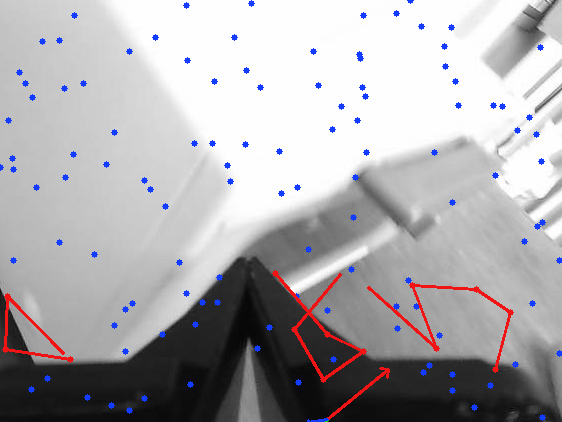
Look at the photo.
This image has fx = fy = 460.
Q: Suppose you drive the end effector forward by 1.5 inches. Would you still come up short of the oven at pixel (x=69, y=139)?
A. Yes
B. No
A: A
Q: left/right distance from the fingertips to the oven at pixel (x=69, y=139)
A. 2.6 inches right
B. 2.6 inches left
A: B
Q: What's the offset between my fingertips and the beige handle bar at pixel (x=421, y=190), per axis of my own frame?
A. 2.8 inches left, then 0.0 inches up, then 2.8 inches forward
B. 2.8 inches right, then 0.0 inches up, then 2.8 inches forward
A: B
